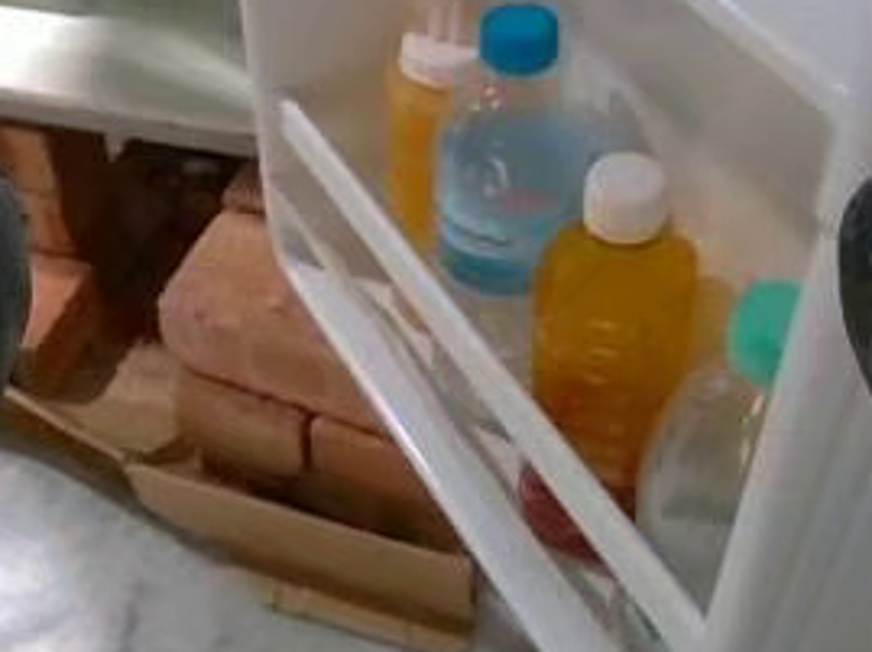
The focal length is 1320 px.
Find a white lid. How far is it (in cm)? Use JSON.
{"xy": [627, 186], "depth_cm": 44.3}
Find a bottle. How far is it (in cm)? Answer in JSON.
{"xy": [513, 154], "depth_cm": 50.5}
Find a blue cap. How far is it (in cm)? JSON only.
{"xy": [520, 34], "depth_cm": 48.4}
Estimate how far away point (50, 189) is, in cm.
95.1
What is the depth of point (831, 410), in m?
0.295
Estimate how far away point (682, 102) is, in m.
0.435
